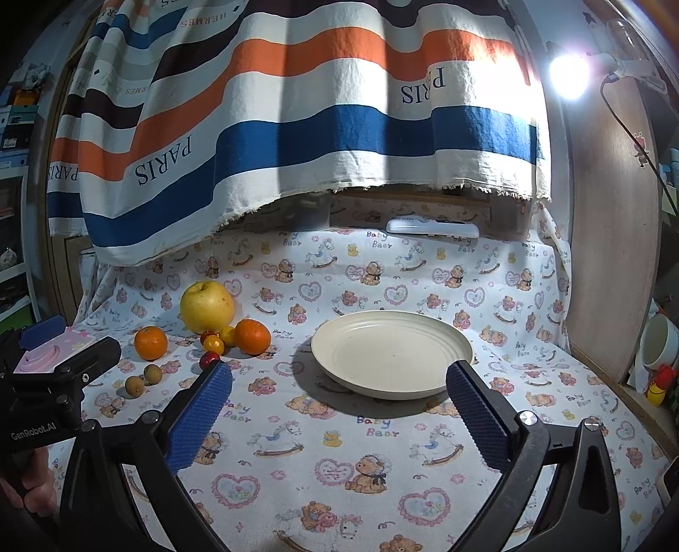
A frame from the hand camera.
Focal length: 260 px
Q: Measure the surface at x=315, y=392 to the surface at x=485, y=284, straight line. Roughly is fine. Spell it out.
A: Thirty-one centimetres
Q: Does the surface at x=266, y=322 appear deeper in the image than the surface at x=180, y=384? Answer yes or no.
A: Yes
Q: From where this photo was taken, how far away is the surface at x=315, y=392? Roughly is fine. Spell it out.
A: Twenty-five centimetres
